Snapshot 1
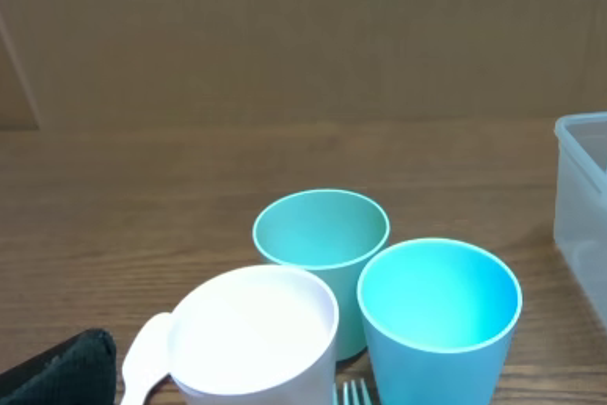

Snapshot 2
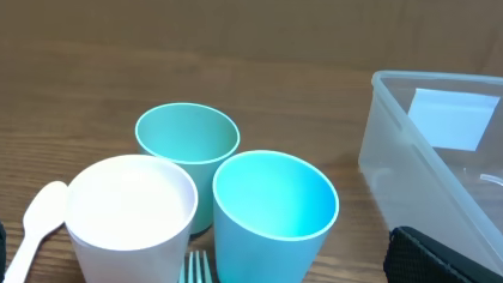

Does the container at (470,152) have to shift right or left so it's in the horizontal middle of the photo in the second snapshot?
left
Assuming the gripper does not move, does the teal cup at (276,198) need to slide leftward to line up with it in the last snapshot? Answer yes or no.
yes
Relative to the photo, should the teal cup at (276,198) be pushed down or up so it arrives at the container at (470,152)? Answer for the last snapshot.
up
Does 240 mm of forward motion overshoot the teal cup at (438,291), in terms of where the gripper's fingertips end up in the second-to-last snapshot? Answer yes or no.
yes
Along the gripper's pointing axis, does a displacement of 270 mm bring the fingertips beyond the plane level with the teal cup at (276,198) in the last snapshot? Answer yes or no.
yes
